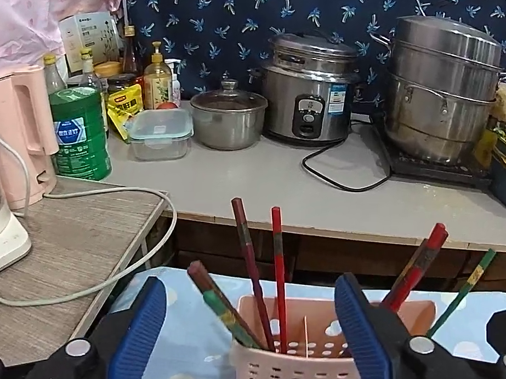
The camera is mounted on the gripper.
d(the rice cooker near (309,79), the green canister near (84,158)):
20.8 in
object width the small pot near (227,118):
6.9 in
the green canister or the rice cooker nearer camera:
the green canister
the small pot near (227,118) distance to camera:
30.4 in
